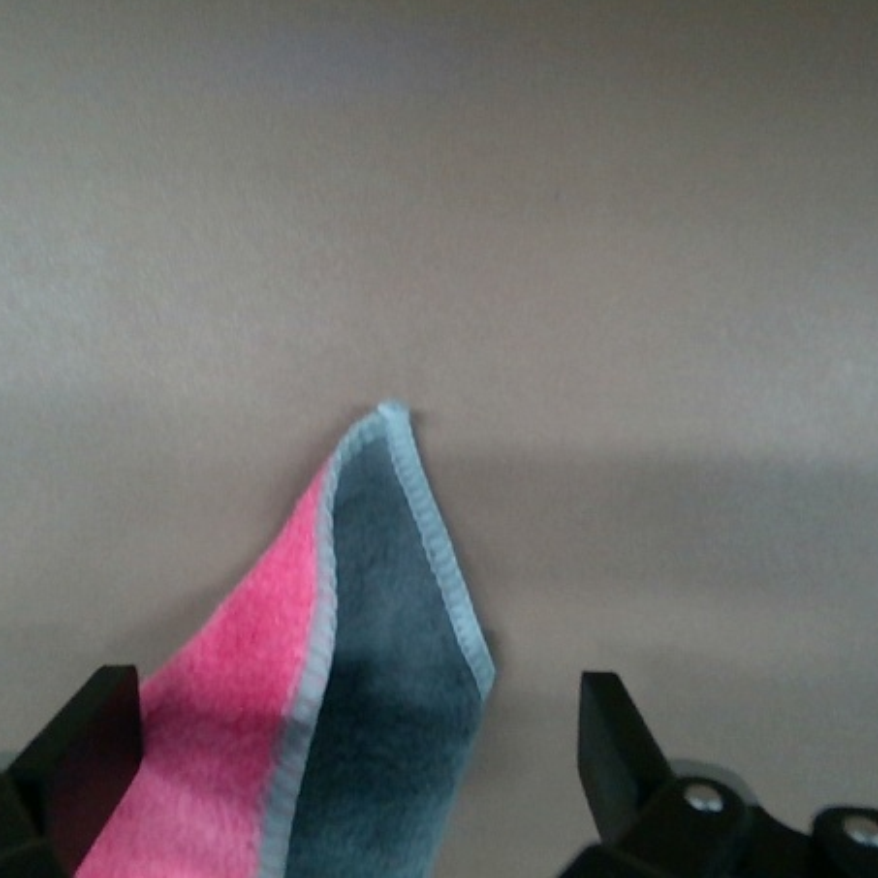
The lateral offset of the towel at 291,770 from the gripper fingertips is 1.2cm to the left.
